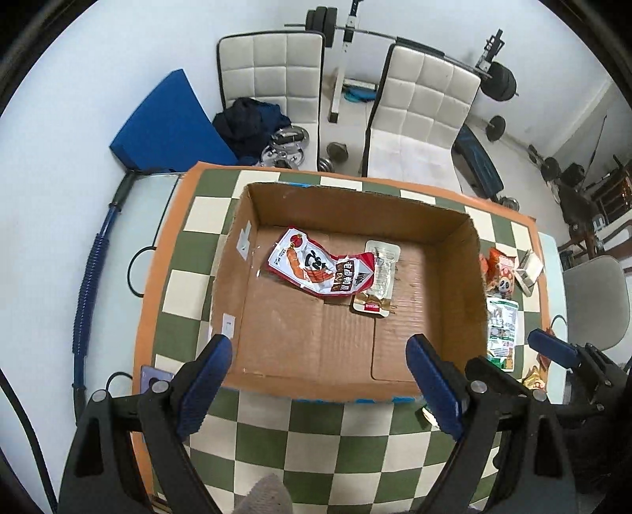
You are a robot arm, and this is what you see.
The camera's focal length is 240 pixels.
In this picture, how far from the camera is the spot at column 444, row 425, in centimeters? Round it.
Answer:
It's roughly 7 cm from the lens.
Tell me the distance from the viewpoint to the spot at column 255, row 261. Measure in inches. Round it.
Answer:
Roughly 15 in.
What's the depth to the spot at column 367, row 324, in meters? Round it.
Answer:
Estimated at 0.37 m.
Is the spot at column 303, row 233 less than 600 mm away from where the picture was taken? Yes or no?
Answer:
Yes.
